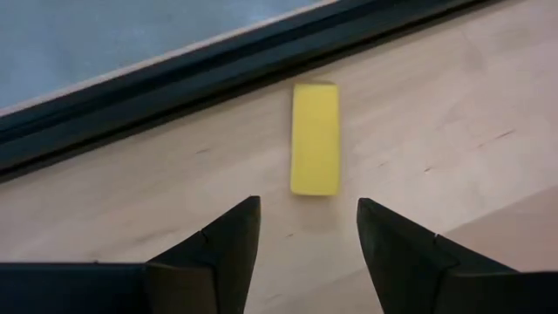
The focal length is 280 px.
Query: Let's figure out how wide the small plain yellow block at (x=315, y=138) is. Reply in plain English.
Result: The width of the small plain yellow block at (x=315, y=138) is 0.023m.
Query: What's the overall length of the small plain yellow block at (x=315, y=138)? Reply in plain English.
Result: The true length of the small plain yellow block at (x=315, y=138), not its pixel size, is 0.054m.
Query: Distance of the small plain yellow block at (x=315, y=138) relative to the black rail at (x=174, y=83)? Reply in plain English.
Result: A straight line from the black rail at (x=174, y=83) to the small plain yellow block at (x=315, y=138) would be 0.069m long.
